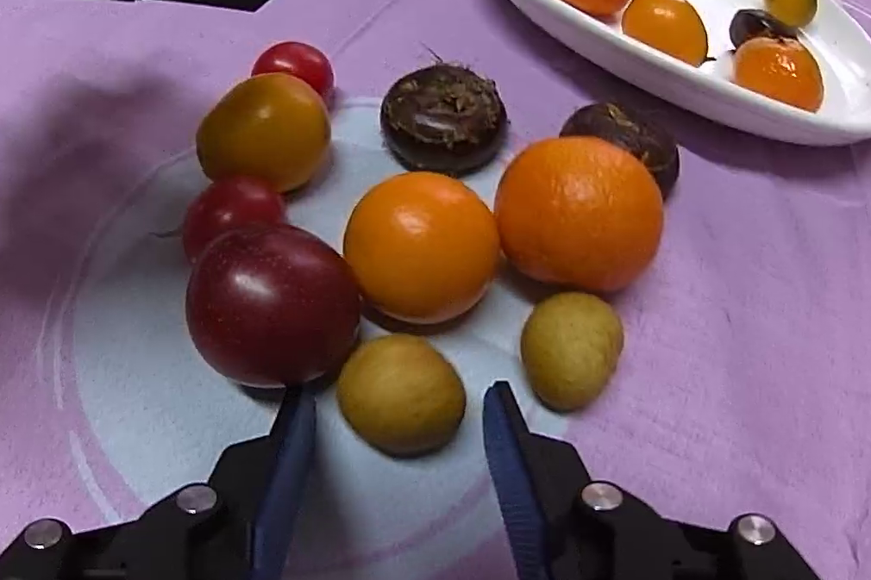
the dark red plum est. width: 40 mm.
